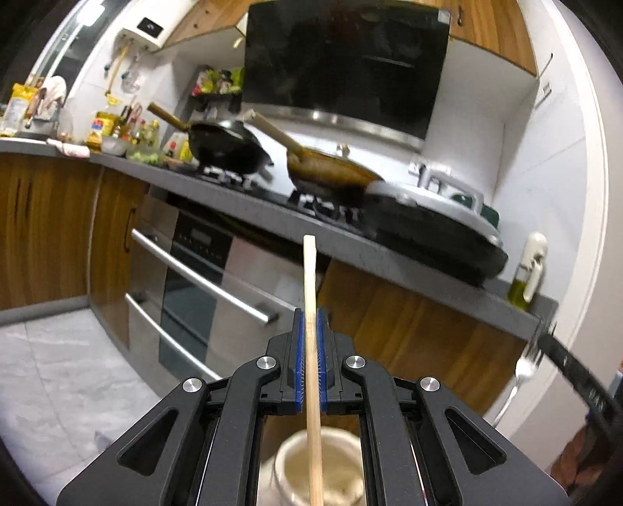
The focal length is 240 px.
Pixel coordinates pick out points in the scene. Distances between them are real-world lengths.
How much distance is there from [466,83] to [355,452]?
1.28m

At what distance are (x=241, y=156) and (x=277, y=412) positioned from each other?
0.87 m

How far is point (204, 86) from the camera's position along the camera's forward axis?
0.97 meters

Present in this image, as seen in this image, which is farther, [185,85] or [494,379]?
[185,85]

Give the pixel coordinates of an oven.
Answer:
[191, 280]

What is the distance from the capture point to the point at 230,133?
0.70 m

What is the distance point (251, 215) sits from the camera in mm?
418

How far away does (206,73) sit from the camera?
0.95m

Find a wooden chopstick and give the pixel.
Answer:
[312,331]

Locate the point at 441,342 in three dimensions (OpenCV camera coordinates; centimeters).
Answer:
(22.3, 14.7, 35.1)

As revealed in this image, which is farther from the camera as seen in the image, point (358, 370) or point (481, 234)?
point (481, 234)

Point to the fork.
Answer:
[522,370]

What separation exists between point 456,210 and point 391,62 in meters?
0.71

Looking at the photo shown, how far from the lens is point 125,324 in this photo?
0.66 m

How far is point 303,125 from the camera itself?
0.98 metres

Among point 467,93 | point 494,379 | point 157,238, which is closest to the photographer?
point 494,379

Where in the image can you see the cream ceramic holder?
(328,471)

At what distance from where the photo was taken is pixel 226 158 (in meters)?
0.78

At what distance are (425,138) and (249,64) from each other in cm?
86.6

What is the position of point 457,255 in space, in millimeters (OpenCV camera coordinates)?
(212, -2, 304)

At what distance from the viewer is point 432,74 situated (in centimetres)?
58.3
